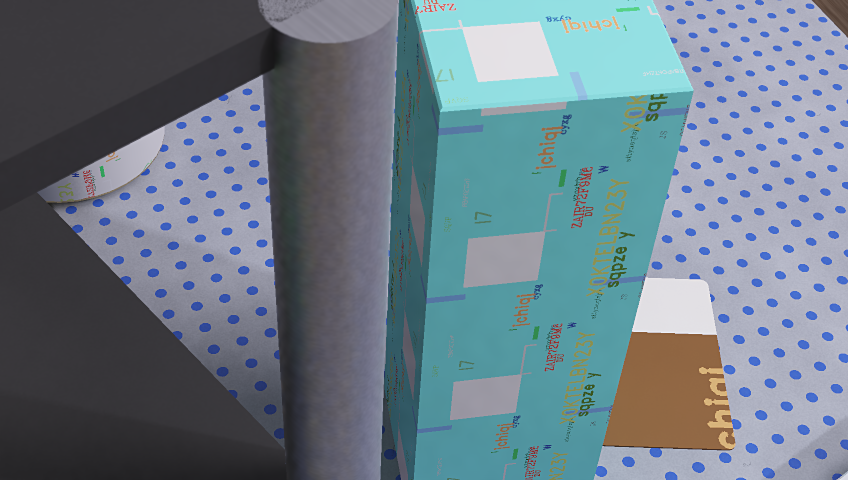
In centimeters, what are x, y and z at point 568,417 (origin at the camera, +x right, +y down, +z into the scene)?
(4.8, 6.0, 44.7)

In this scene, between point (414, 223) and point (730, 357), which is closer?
point (414, 223)

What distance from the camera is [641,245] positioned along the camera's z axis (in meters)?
0.386

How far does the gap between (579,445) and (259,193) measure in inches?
8.12

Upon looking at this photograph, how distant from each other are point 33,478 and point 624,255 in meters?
0.175

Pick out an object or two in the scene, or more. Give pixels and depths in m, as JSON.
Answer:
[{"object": "card", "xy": [672, 374], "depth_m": 0.536}]

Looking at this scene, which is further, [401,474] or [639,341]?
[639,341]

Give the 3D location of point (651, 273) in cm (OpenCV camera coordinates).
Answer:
(9.8, 1.4, 57.3)

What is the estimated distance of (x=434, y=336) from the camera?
1.316 feet

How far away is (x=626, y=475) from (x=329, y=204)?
311mm

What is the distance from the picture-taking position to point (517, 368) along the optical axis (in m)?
0.421

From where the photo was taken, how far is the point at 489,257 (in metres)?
0.378

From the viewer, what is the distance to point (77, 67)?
19.2cm

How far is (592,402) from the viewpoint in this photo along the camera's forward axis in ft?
1.452

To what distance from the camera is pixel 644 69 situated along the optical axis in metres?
0.346

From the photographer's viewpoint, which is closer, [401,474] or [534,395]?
[534,395]

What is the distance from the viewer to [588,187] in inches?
14.30

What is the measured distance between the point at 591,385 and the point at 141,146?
249 mm
